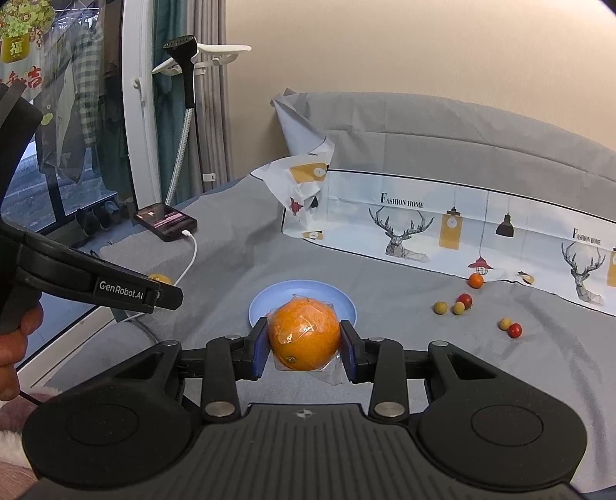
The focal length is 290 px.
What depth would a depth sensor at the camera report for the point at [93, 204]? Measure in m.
1.960
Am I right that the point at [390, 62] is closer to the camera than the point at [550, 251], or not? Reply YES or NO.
NO.
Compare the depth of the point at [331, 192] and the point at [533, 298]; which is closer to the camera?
point at [533, 298]
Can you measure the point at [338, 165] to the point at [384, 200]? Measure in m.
0.167
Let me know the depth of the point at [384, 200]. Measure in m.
0.782
